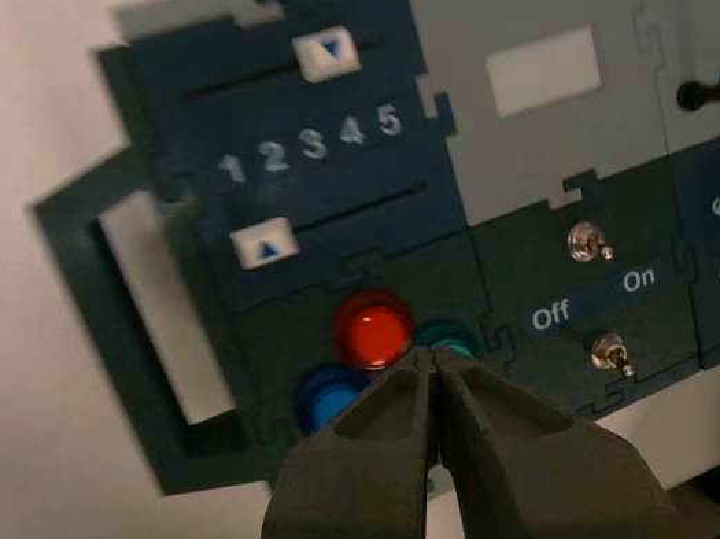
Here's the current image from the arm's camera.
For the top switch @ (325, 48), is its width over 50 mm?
No.
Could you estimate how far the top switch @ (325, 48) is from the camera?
About 206 mm.
